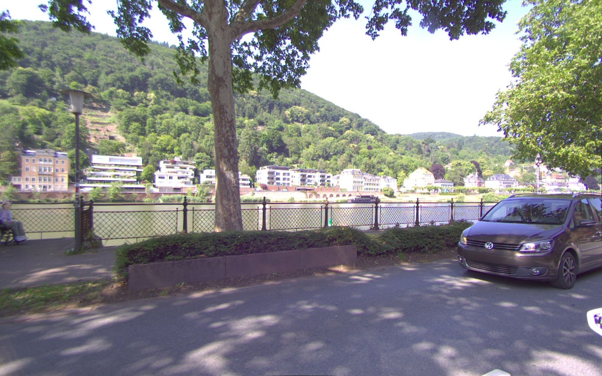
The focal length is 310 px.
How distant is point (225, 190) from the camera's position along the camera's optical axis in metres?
7.44

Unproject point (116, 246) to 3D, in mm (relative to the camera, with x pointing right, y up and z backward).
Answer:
(-4750, -1378, -7830)

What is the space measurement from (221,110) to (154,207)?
3463 millimetres

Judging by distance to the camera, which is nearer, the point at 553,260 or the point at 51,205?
the point at 553,260

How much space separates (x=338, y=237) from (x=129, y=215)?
5.77m

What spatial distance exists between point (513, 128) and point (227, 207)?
31.1m

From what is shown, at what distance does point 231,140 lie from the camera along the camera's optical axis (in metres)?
7.54

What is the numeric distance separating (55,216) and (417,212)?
13739mm

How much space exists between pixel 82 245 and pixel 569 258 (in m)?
10.3

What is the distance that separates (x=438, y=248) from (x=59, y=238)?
1076cm

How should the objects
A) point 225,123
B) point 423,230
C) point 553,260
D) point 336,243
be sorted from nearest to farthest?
point 553,260, point 336,243, point 225,123, point 423,230

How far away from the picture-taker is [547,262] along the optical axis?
17.4 feet

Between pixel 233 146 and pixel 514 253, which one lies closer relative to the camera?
pixel 514 253

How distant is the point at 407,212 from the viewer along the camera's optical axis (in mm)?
13852

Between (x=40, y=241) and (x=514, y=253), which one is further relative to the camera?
(x=40, y=241)

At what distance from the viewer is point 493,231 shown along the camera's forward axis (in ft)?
19.5

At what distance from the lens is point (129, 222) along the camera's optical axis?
838 centimetres

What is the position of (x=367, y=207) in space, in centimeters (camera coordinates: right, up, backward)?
(262, -67, -1251)

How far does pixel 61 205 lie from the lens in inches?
382

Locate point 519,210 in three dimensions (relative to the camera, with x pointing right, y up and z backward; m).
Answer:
(5.22, -0.47, -7.46)

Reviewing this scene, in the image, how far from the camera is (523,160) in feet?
98.3

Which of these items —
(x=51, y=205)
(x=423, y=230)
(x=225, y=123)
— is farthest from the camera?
(x=51, y=205)

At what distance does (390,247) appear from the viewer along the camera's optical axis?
757cm
